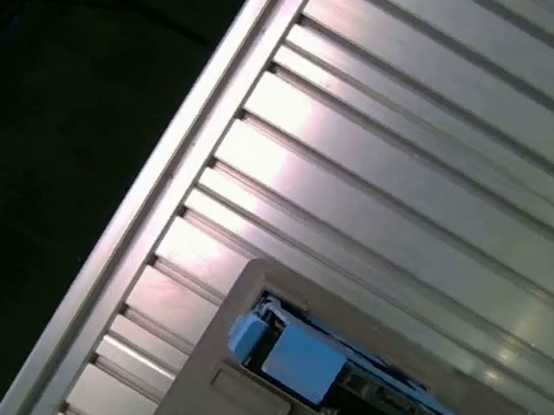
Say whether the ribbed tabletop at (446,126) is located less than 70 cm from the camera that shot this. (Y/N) Y
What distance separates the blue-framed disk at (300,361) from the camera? 18.7 cm
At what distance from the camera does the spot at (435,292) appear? 34.3 cm
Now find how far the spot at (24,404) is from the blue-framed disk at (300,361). 24.9 cm
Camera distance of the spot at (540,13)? 36.0 cm
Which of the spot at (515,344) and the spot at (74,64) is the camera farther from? the spot at (74,64)
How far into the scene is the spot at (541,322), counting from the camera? 34.0 cm
